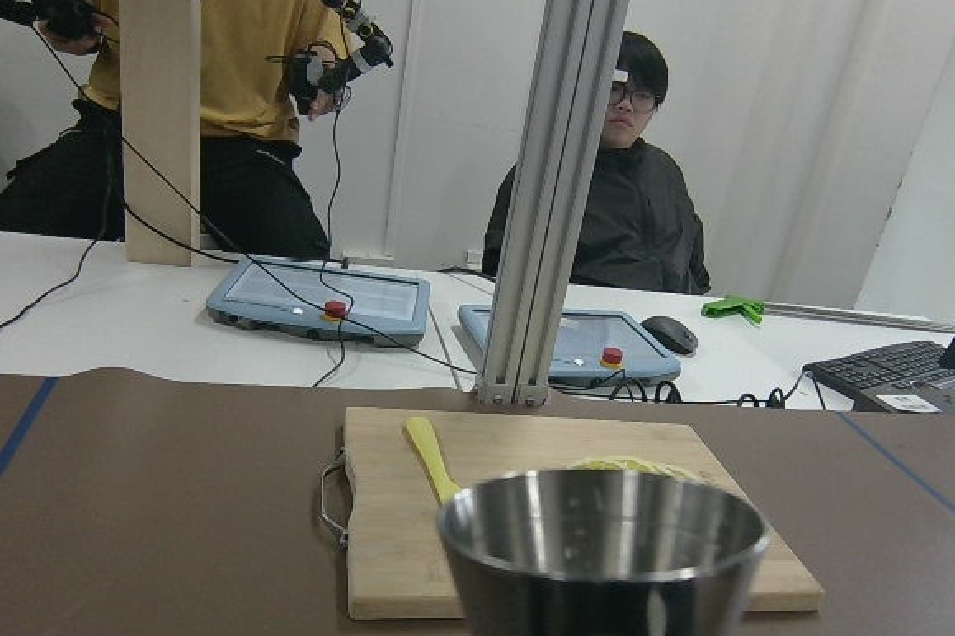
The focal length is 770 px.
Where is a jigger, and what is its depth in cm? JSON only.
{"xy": [602, 580], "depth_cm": 12.7}
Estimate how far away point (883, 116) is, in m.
2.333
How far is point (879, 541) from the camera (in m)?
0.653
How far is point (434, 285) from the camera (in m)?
1.340
